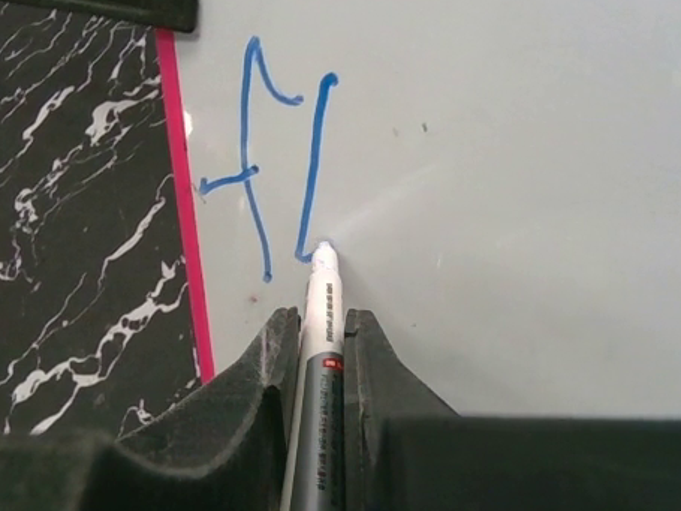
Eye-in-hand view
1. Need the camera-distance difference: the spot at pixel (60, 38) minus the spot at pixel (276, 345). I need it in centimeters. Format: JSON
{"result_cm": 40.1}
2. Can you tell how far the spot at pixel (18, 176) is from the camera? I need it in centimeters. Format: JSON
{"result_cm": 44.3}
3. Looking at this photo, would you say the spot at pixel (124, 291) is nearer to the camera than the spot at pixel (241, 143)? Format: JSON
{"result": false}
4. Quick one: the spot at pixel (244, 402) or the spot at pixel (472, 361), which is farther out from the camera? Format: JSON
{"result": "spot at pixel (472, 361)"}
